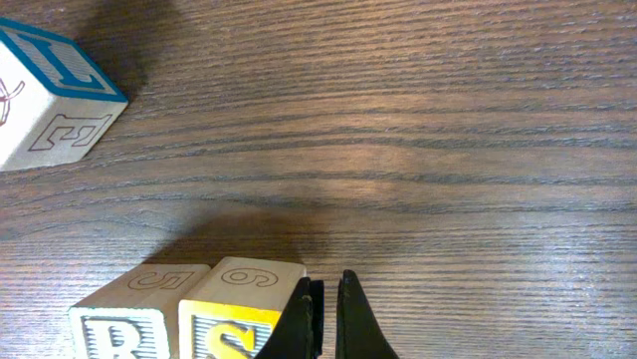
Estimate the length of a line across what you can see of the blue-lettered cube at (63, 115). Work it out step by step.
Actual size ≈ 4.1 cm
Opposite edges: (63, 38), (63, 163)
Size in the image = 163 − 38 = 125 px
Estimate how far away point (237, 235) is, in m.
0.115
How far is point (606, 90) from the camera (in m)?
0.094
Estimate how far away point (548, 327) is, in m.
0.106
